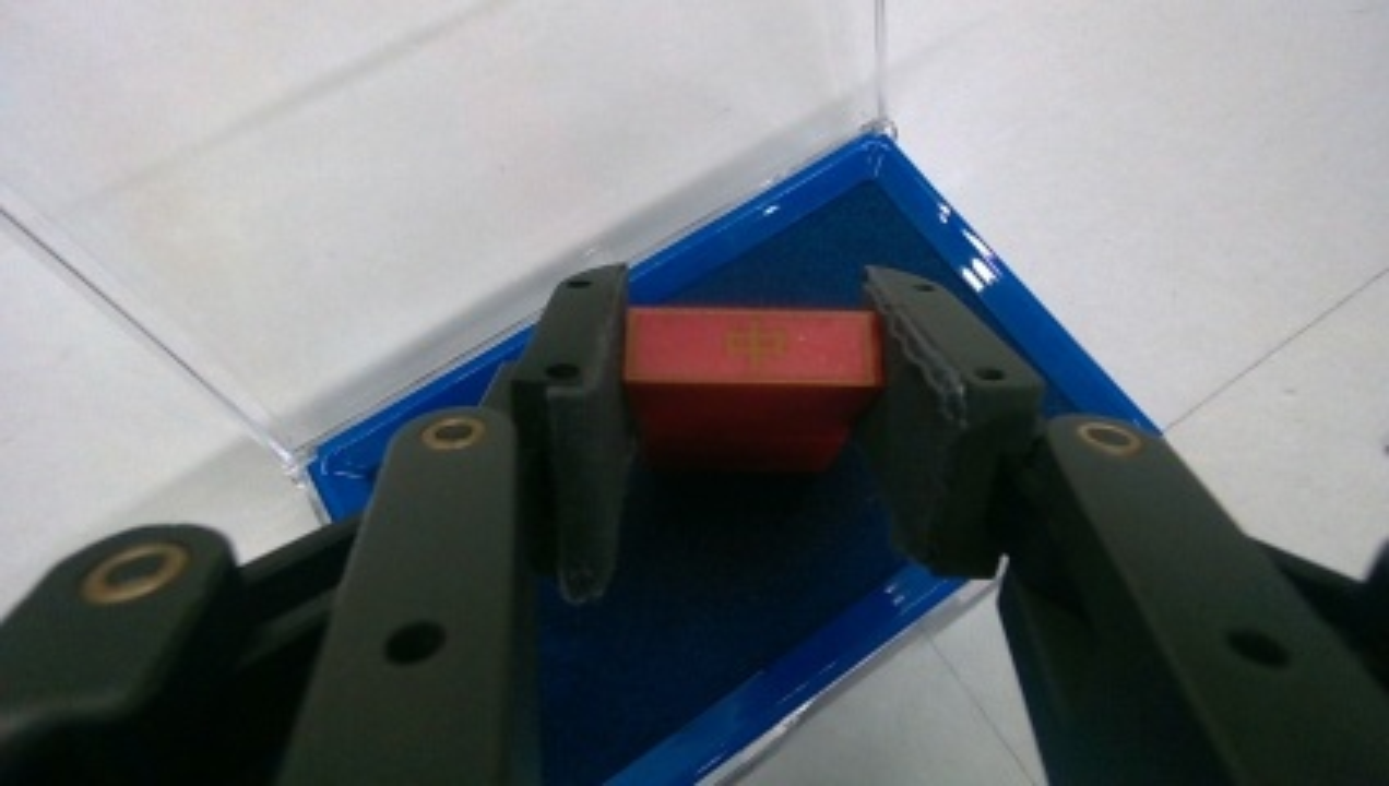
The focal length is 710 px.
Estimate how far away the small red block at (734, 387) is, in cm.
9.1
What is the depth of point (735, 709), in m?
0.114
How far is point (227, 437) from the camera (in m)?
0.146
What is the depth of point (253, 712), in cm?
6.1
